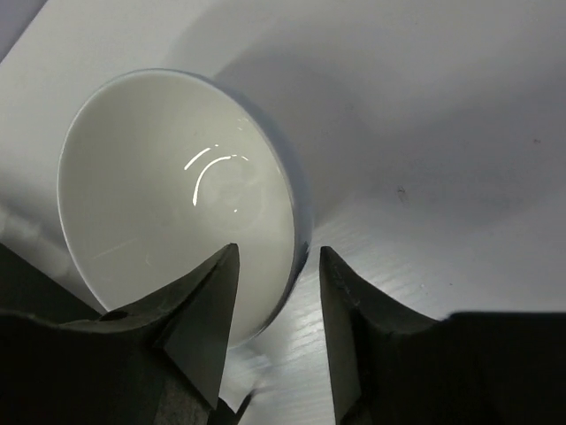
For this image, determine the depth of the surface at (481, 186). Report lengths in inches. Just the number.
6.0
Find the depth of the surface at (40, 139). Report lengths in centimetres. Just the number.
23.9
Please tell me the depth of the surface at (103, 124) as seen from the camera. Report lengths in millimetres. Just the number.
142
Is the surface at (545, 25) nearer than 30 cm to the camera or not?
yes
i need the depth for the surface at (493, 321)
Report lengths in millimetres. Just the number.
33
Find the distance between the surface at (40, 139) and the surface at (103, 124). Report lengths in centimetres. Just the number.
13.8
